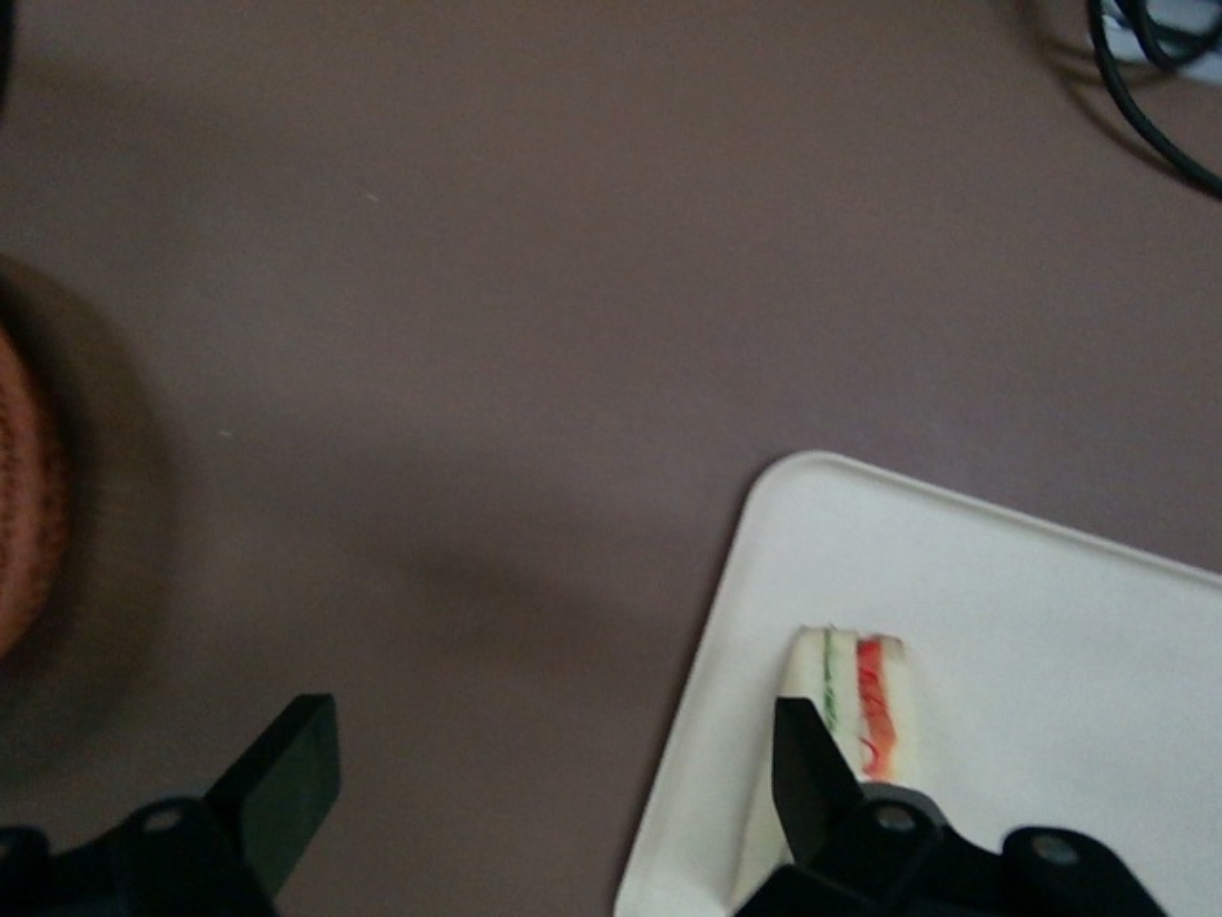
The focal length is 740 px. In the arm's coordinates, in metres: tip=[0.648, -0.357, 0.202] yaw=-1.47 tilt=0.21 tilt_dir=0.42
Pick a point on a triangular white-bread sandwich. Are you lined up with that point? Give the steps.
Triangular white-bread sandwich: at (852, 692)
Spot straight below the gripper: (617, 590)
Error right in the picture ≈ 0.107 m
Error up in the picture ≈ -0.044 m
Picture right, in the arm's axes = (cos(yaw), sin(yaw)) = (cos(-1.47), sin(-1.47)) = (0.101, -0.995)
Picture up, in the arm's axes = (-sin(yaw), cos(yaw)) = (0.995, 0.101)
Move = error right · picture right + error up · picture up = 0.107 · (0.101, -0.995) + (-0.044) · (0.995, 0.101) = (-0.033, -0.111) m
New position = tip + move = (0.648, -0.357) + (-0.033, -0.111) = (0.615, -0.468) m
Distance to move = √((-0.033)² + (-0.111)²) = 0.116 m
Lined up (within 0.02 m)? 0.116 ≥ 0.02, so no
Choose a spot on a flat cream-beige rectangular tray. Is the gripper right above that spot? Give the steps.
Flat cream-beige rectangular tray: at (1070, 688)
Spot straight below the gripper: (617, 590)
Error right in the picture ≈ 0.212 m
Error up in the picture ≈ -0.046 m
Picture right, in the arm's axes = (cos(yaw), sin(yaw)) = (cos(-1.47), sin(-1.47)) = (0.101, -0.995)
Picture up, in the arm's axes = (-sin(yaw), cos(yaw)) = (0.995, 0.101)
Move = error right · picture right + error up · picture up = 0.212 · (0.101, -0.995) + (-0.046) · (0.995, 0.101) = (-0.024, -0.216) m
New position = tip + move = (0.648, -0.357) + (-0.024, -0.216) = (0.624, -0.573) m
Distance to move = √((-0.024)² + (-0.216)²) = 0.217 m
Lined up (within 0.02 m)? 0.217 ≥ 0.02, so no
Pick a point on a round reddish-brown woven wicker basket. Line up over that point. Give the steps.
Round reddish-brown woven wicker basket: at (23, 495)
Spot straight below the gripper: (617, 590)
Error right in the picture ≈ -0.256 m
Error up in the picture ≈ 0.048 m
Picture right, in the arm's axes = (cos(yaw), sin(yaw)) = (cos(-1.47), sin(-1.47)) = (0.101, -0.995)
Picture up, in the arm's axes = (-sin(yaw), cos(yaw)) = (0.995, 0.101)
Move = error right · picture right + error up · picture up = -0.256 · (0.101, -0.995) + 0.048 · (0.995, 0.101) = (0.022, 0.260) m
New position = tip + move = (0.648, -0.357) + (0.022, 0.260) = (0.670, -0.097) m
Distance to move = √(0.022² + 0.260²) = 0.261 m
Already lined up (within 0.02 m)? 0.261 ≥ 0.02, so no
